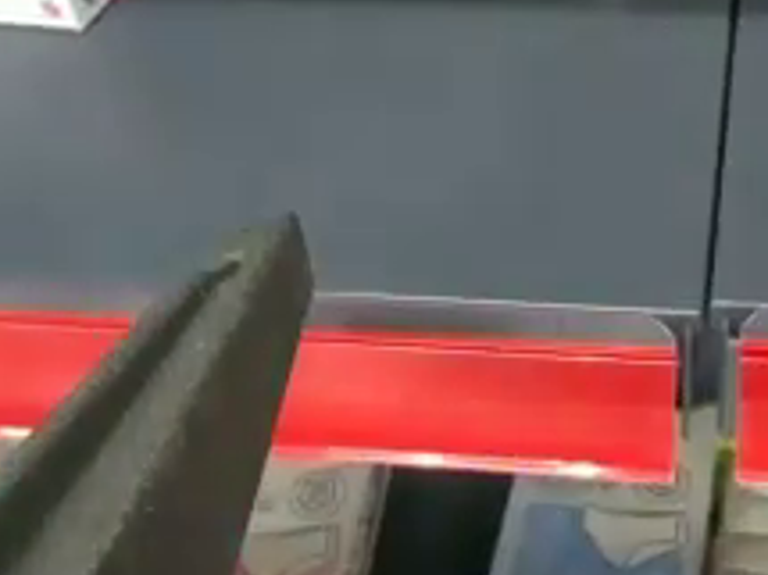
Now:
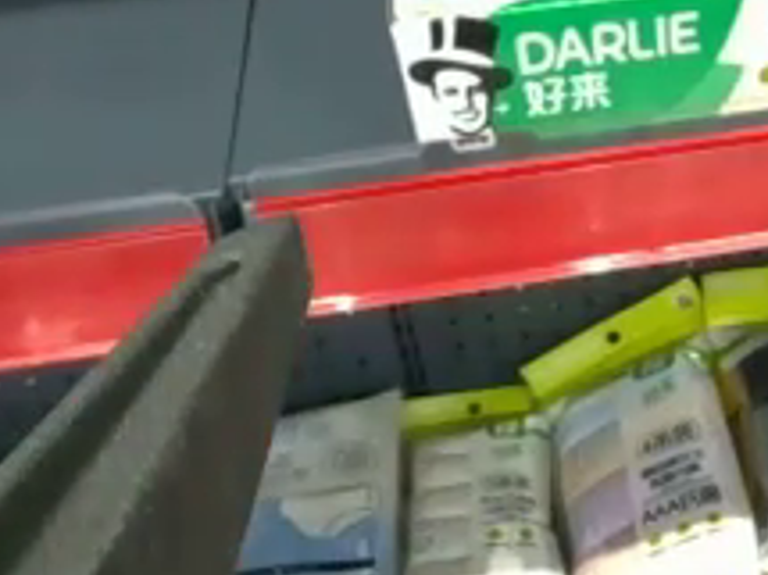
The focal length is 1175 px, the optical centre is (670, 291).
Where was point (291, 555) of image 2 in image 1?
out of view
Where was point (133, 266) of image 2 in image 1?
[585, 384]
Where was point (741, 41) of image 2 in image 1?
out of view
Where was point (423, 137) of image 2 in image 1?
out of view
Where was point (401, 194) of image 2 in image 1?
out of view
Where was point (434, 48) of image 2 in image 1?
out of view
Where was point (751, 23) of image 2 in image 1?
out of view
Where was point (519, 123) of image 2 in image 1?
out of view
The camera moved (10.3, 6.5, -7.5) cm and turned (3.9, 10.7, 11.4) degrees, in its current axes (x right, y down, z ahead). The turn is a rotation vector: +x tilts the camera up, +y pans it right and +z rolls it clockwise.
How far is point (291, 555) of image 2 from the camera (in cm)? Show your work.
Match in image 1: out of view, so can't triangulate
Depth by eye ≈ 71.6 cm
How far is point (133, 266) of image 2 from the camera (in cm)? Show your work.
Match in image 1: (585, 384)
Lens distortion: small
Without the rotation = (585, 384) rotated by (-3.9, -10.7, -11.4) degrees = (388, 507)
Shift in x = 388 − 133 = 255 px
Pixels from centre = 388 − 670 = -282 px
Depth = (focal length × move right − pixels from centre × move ahead) / shift = (1175 × 10.3 − (-282) × (-7.5)) / 255 = (12102.5 − 2115) / 255 = 9987.5 / 255 = 39.2 cm
